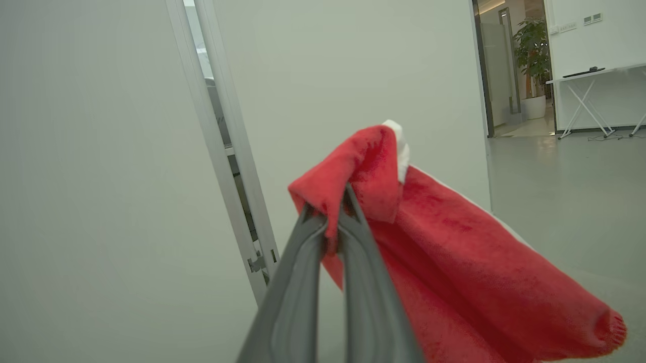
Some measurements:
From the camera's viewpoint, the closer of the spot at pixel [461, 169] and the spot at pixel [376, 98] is the spot at pixel [376, 98].
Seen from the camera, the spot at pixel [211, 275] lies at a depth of 0.53 m.
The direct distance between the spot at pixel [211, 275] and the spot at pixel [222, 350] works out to 0.19 m.
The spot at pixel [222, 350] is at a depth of 0.55 m.
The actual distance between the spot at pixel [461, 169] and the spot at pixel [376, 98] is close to 0.48 m.
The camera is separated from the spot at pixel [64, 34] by 0.38 m.
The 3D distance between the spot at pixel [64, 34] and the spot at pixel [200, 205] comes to 0.38 m.
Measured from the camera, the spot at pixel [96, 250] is 0.43 m away.
